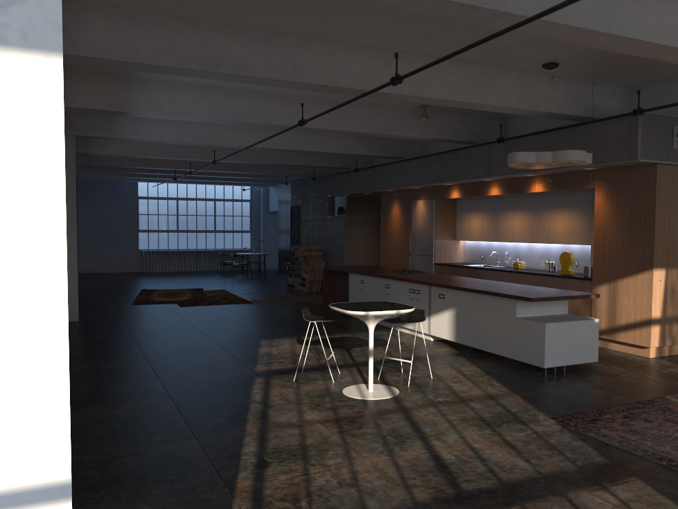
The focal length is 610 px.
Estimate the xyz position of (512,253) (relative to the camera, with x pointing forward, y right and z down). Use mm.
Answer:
(12098, 3501, -14)

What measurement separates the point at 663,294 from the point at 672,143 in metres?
2.09

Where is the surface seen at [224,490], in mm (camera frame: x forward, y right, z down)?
(4140, -779, 1605)

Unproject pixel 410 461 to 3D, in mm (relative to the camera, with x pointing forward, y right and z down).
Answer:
(4621, 552, 1591)

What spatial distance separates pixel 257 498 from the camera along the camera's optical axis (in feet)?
13.2

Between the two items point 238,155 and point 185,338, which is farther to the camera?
point 238,155

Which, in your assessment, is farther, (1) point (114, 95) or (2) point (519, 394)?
(1) point (114, 95)

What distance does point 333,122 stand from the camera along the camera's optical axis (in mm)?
10408

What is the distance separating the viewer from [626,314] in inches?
341

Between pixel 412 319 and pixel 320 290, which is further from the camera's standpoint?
pixel 320 290

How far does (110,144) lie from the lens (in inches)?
567

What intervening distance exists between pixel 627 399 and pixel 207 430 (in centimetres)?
431

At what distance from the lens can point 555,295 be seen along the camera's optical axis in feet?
24.8

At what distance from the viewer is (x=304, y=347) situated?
9.10m

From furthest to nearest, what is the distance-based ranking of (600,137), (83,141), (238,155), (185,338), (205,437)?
(238,155) → (83,141) → (185,338) → (600,137) → (205,437)

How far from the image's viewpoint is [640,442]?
4.98 meters

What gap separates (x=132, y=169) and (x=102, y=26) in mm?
13448

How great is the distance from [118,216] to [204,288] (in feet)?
26.9

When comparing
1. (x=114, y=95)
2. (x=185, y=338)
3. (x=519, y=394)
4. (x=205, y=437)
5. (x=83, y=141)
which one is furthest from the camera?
(x=83, y=141)

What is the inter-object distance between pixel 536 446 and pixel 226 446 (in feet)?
8.36

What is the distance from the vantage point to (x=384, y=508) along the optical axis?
3.85 metres

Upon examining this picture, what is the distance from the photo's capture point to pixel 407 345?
925 centimetres

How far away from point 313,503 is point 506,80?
639cm
